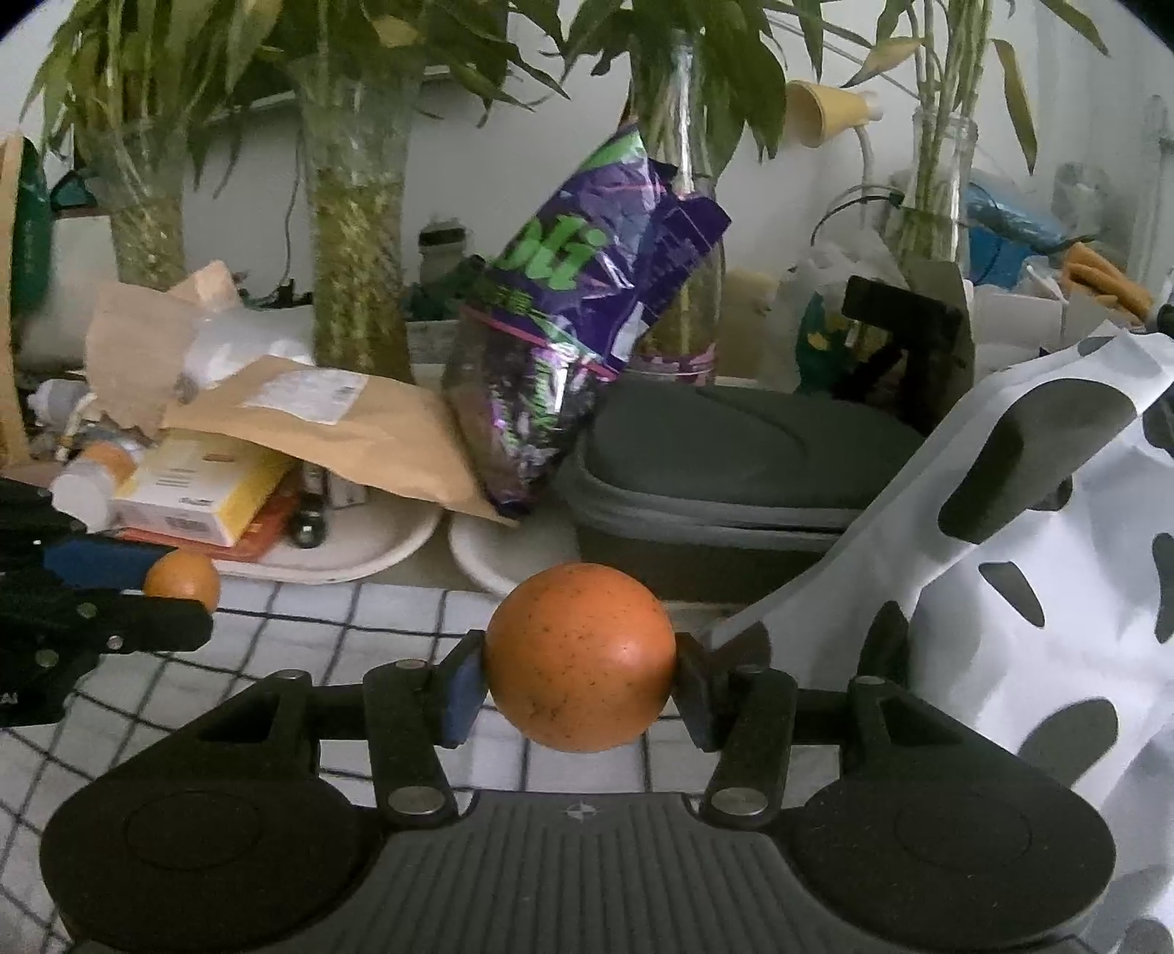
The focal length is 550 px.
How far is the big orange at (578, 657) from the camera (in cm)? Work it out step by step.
True size ≈ 4.3 cm
Edges: (484, 657), (676, 657)
Size in the image = 676 − 484 = 192 px
Depth = focal length × true size ÷ size in the image = 550 × 4.3 ÷ 192 = 12.3 cm
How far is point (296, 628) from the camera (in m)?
0.242
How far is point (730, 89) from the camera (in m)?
0.291
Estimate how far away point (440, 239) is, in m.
0.662
